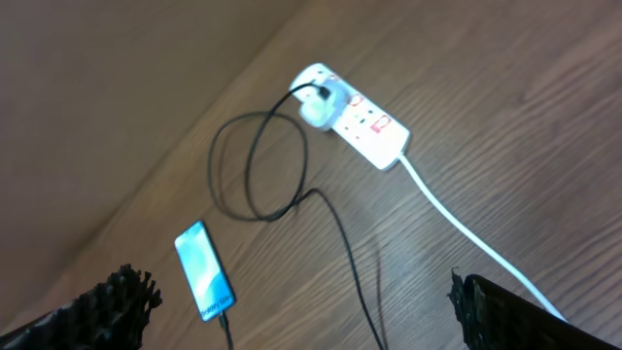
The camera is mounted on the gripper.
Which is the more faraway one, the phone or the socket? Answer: phone
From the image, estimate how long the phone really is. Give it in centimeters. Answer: 15.9
